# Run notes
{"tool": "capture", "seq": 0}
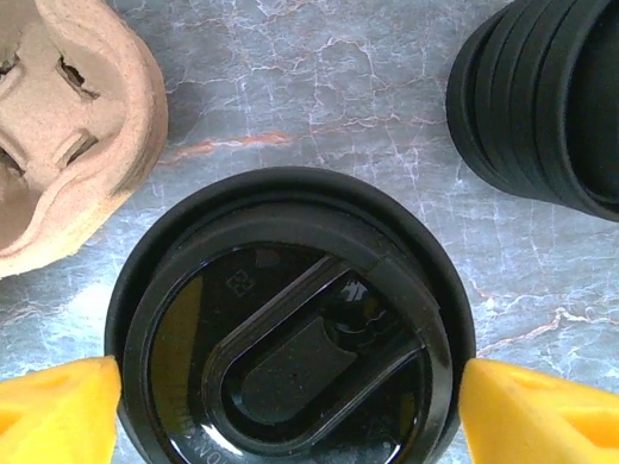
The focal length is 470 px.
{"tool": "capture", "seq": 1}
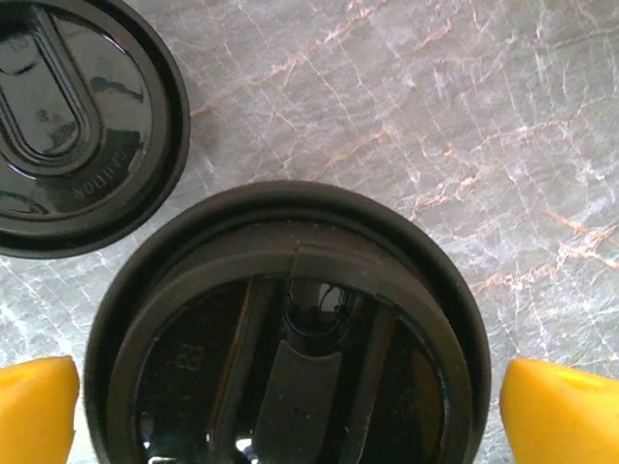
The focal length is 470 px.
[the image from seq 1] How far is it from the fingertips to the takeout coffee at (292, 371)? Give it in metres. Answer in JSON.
{"value_m": 0.007}

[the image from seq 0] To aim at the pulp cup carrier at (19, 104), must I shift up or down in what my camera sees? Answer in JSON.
{"value": "up"}

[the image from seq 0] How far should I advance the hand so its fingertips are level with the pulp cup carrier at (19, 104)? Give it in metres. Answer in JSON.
{"value_m": 0.123}

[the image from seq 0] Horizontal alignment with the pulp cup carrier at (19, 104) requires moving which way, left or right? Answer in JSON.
{"value": "left"}

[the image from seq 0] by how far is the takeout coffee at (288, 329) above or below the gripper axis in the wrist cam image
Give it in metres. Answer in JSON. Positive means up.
{"up_m": 0.006}

